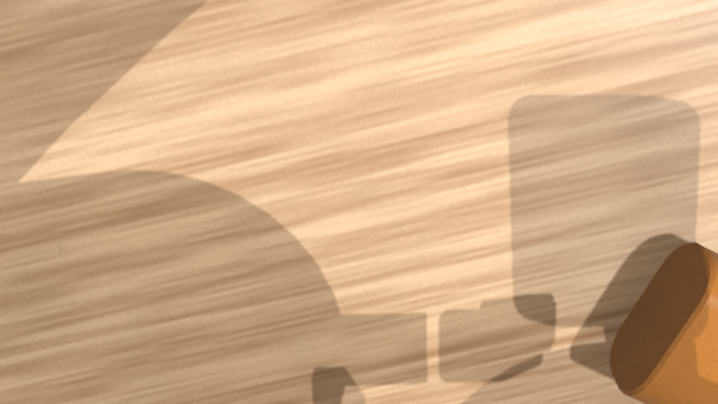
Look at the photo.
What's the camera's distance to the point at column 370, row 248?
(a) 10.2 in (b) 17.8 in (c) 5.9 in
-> c
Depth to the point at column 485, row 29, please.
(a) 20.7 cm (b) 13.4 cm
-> b
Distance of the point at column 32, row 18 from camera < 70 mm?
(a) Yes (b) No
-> b
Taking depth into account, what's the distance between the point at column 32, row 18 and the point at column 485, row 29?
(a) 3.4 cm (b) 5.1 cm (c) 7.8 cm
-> c
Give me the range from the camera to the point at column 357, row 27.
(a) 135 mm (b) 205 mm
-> a
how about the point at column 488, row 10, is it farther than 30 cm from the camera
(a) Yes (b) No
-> b
